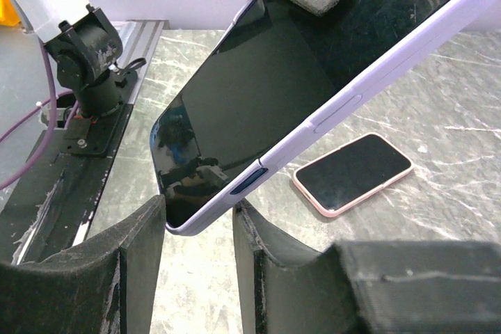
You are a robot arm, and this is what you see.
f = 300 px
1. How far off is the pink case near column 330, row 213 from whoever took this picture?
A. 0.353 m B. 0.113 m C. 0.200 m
A. 0.353 m
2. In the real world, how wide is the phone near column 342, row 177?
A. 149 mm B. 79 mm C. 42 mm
B. 79 mm
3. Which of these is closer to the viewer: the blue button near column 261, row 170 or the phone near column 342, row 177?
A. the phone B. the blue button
B. the blue button
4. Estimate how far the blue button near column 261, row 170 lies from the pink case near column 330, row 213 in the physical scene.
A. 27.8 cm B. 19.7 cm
A. 27.8 cm
